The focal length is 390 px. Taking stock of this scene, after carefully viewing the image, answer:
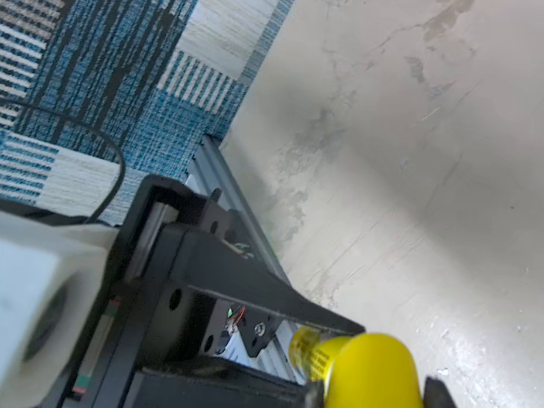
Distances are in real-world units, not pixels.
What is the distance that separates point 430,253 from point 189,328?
197 mm

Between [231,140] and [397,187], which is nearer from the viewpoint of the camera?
[397,187]

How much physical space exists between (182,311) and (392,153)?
25.3cm

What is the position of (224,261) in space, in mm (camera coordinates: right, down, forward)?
(-16, 20, 164)

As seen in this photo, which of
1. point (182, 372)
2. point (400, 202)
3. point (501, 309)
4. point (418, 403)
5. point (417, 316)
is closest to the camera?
point (418, 403)

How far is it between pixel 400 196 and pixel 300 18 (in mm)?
354

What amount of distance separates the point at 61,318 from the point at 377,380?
0.078 m

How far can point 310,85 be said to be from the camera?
515 millimetres

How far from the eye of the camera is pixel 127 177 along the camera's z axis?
76.8cm

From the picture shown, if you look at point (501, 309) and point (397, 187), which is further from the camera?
point (397, 187)

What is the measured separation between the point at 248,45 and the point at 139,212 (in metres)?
0.589

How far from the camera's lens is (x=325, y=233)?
16.57 inches

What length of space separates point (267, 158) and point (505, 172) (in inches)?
13.64

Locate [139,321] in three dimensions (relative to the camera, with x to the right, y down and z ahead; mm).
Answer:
(-45, 39, 162)

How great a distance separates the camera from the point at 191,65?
700 mm

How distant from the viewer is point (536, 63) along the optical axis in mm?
257

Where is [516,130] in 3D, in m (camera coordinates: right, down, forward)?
(0.182, -0.051, 0.261)

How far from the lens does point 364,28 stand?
44.7 cm

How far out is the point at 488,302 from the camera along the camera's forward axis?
25.5 cm

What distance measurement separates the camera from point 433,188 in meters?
0.315

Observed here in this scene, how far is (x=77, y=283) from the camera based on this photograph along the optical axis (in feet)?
0.368

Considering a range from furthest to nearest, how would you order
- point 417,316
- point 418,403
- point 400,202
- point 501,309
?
1. point 400,202
2. point 417,316
3. point 501,309
4. point 418,403

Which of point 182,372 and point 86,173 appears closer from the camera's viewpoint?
point 182,372
